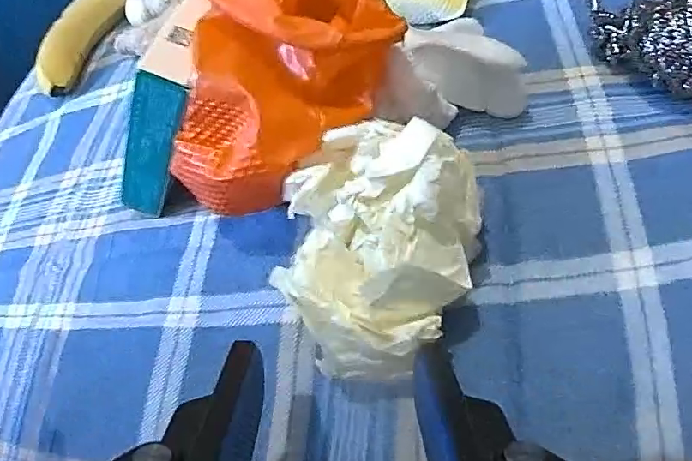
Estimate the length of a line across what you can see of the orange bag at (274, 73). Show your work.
True size ≈ 5.6 cm
Endpoints: (193, 66), (381, 83)
Apparent size = √((381 - 193)² + (83 - 66)²) = 189 px
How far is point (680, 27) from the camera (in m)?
0.142
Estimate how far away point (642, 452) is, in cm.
11.1
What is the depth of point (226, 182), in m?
0.151
